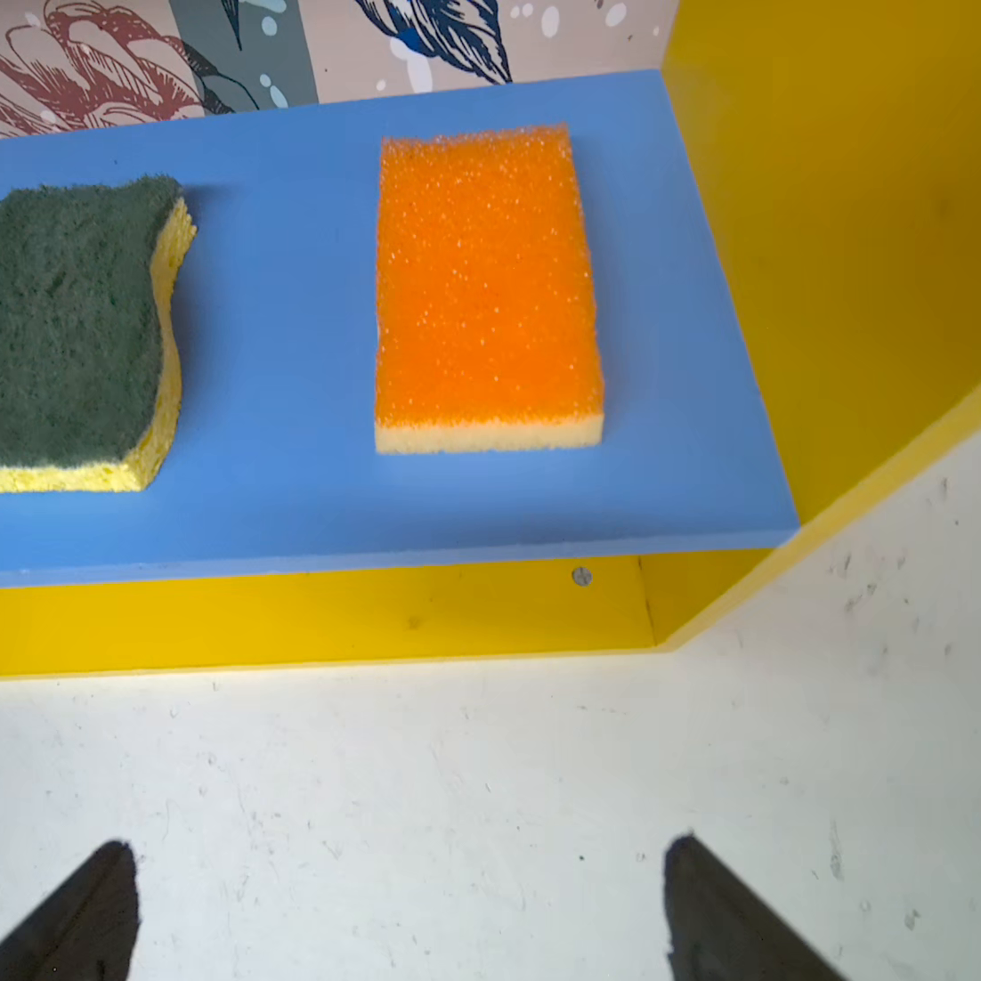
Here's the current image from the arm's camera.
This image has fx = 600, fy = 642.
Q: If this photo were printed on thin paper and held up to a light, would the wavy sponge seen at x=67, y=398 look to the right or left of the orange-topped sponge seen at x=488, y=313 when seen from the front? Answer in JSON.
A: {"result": "left"}
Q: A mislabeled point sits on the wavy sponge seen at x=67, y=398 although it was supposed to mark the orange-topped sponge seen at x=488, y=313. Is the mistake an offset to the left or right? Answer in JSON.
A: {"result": "left"}
